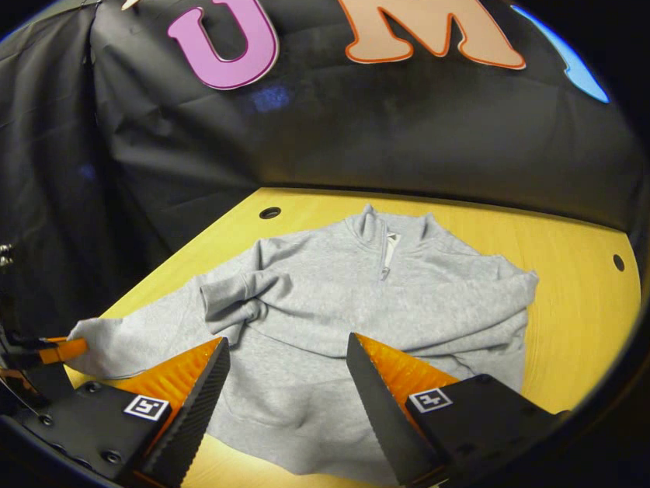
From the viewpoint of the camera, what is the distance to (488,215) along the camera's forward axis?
0.434 metres

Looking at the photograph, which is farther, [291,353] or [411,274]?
[411,274]

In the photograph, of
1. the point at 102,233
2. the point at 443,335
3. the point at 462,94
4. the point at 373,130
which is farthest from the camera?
the point at 102,233

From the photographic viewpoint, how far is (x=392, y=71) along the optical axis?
337 millimetres

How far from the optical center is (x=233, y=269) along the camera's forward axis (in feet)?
1.378

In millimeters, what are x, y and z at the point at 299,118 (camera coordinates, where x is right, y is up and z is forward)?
(-45, 308, 476)

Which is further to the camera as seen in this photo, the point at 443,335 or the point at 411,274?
the point at 411,274

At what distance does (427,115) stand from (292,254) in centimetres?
39.1

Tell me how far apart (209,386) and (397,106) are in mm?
512

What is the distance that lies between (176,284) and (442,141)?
0.603 metres

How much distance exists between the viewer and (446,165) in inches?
17.13

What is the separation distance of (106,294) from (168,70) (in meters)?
0.913

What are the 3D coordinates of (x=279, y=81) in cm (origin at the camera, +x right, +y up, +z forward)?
(-8.0, 38.8, 41.6)

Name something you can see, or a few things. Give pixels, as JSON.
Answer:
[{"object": "yellow table", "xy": [570, 293]}]

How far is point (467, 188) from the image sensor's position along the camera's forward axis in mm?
448

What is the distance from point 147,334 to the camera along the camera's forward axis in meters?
0.281

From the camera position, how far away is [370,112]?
0.418 metres

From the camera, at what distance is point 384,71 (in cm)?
34.3
